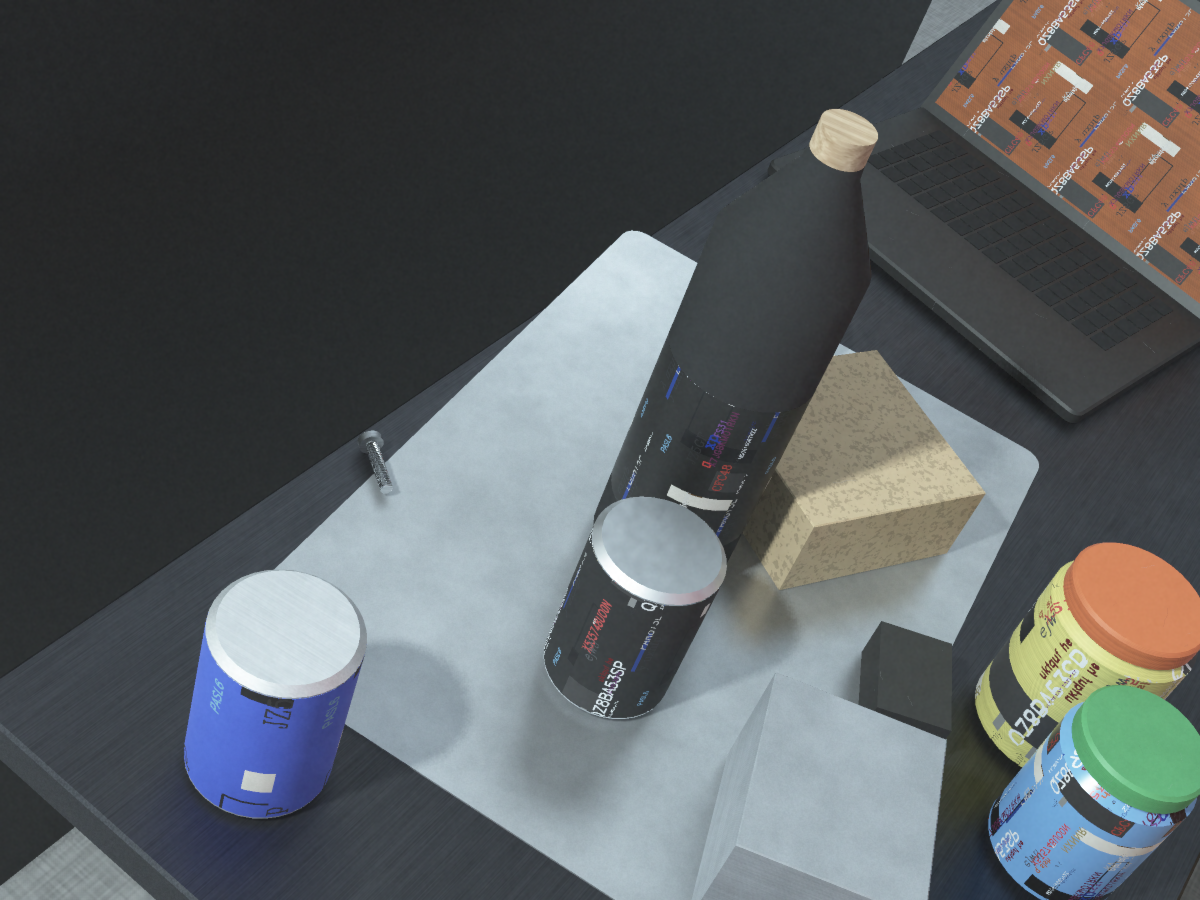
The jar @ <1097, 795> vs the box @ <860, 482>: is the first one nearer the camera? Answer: Yes
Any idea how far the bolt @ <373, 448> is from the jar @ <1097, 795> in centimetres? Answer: 45.5 cm
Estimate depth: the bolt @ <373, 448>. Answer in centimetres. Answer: 96.9 cm
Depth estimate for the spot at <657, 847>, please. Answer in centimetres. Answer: 84.1 cm
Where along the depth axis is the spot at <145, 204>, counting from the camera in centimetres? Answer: 106.9 cm
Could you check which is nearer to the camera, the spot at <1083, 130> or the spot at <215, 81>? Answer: The spot at <215, 81>
